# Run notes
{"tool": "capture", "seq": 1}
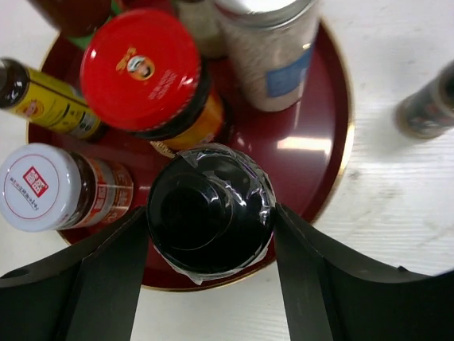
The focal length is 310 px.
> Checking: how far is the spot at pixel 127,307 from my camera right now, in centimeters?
11.3
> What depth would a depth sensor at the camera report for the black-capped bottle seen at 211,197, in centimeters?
11.9
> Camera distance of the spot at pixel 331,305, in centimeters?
7.1
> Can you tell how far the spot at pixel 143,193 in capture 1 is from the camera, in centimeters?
29.8
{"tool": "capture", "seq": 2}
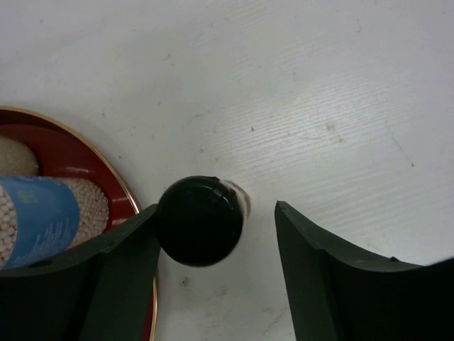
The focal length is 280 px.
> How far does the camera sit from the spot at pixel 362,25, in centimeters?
21.9
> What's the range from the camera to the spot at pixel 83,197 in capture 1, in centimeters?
22.2
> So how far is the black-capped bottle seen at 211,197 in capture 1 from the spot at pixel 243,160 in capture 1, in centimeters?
2.7
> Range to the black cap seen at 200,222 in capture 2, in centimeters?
12.3
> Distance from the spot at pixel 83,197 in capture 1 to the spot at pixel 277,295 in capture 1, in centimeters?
17.8
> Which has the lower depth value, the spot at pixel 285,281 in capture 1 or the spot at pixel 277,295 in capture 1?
spot at pixel 285,281 in capture 1
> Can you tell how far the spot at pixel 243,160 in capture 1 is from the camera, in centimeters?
13.8
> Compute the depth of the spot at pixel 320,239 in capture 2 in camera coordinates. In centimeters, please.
9.1
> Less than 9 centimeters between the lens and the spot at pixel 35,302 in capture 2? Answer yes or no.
yes
